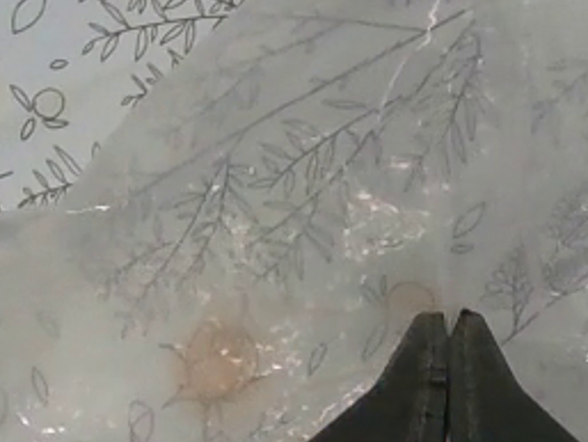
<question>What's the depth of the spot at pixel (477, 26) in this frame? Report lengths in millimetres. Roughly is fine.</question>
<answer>169 millimeters.</answer>
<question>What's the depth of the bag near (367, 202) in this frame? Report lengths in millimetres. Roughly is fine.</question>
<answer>185 millimeters.</answer>
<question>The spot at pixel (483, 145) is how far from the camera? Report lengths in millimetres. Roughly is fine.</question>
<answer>175 millimeters.</answer>
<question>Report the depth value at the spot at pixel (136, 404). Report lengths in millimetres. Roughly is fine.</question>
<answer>211 millimeters.</answer>
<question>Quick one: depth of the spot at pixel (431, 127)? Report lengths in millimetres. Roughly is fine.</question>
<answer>177 millimeters.</answer>
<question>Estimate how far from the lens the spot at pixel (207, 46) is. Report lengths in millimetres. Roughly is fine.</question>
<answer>185 millimeters.</answer>
